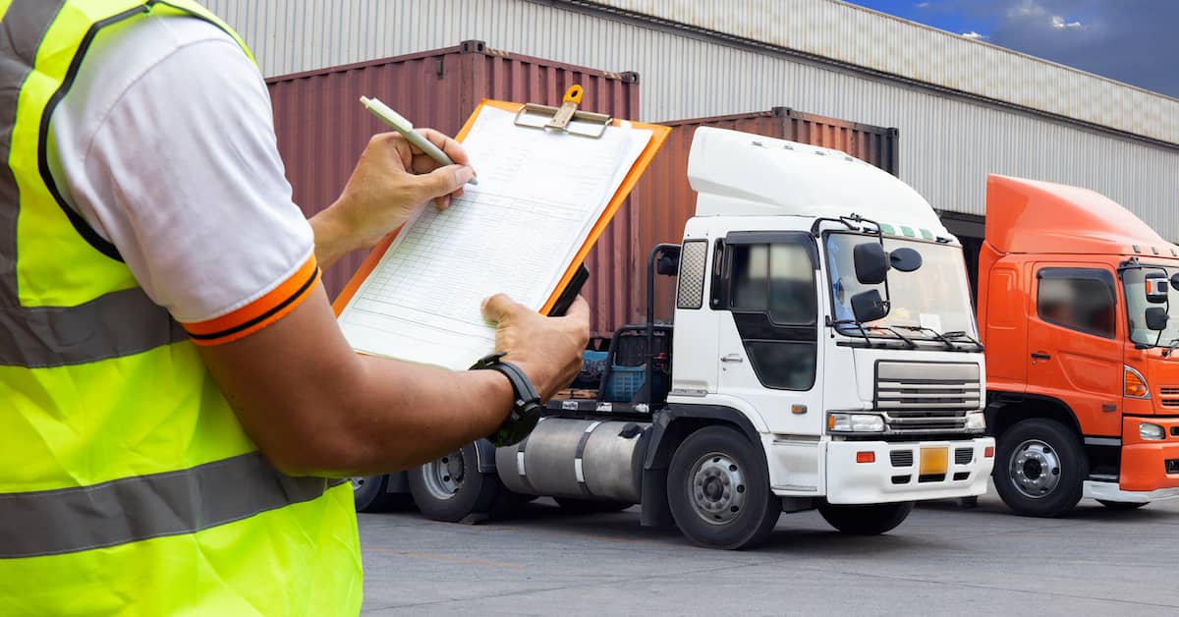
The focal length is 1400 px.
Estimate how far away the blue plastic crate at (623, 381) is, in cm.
1107.8
